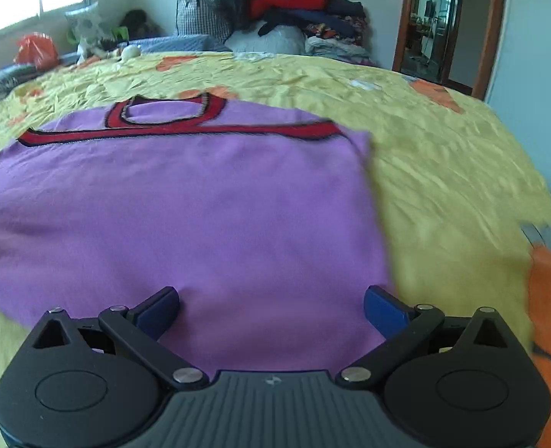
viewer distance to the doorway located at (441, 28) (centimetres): 264.0
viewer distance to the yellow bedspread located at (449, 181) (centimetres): 22.9
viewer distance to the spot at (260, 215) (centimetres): 17.7
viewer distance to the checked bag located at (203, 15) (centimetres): 146.7
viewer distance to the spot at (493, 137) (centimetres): 32.9
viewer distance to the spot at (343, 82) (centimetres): 43.2
